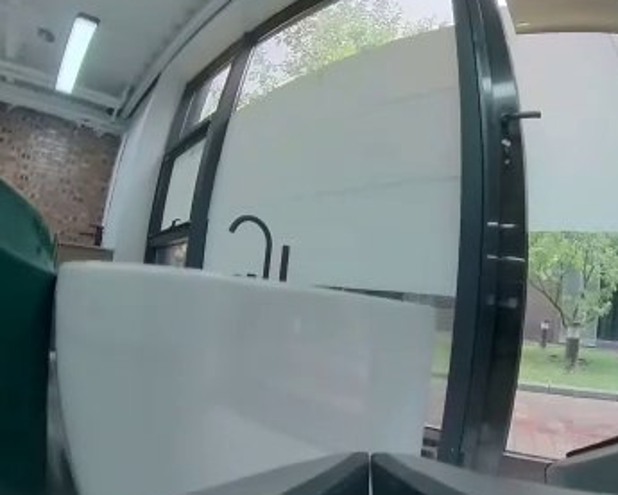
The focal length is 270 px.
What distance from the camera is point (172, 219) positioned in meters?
2.706

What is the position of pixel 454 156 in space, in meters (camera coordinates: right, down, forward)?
(0.544, -0.380, 0.974)

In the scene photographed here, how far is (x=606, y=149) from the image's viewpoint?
1.929 ft

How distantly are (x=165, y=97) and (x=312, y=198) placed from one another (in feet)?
9.390

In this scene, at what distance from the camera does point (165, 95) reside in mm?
3108

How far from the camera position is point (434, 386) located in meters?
0.792

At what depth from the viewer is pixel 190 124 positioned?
3.063 m

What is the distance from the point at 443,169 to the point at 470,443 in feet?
3.320

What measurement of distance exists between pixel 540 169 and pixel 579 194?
16.0 cm

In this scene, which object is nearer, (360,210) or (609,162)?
(609,162)

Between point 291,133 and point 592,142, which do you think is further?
point 291,133

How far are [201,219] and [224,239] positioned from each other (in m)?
0.357

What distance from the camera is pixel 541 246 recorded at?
0.668 m

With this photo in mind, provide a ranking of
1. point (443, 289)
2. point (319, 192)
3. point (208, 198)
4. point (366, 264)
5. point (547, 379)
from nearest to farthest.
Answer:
point (547, 379)
point (443, 289)
point (366, 264)
point (319, 192)
point (208, 198)

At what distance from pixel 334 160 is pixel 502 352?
116.1 cm

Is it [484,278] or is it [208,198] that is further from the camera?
[208,198]

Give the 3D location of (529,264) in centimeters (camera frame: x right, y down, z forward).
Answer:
(67.9, 2.0, 67.8)

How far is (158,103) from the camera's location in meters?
3.047

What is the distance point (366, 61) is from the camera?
1469 millimetres

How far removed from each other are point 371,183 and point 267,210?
68.9cm

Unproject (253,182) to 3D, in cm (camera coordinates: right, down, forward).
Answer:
(-36.3, -42.8, 184.1)

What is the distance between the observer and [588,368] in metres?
0.498

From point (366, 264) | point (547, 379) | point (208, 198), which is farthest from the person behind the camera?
point (208, 198)
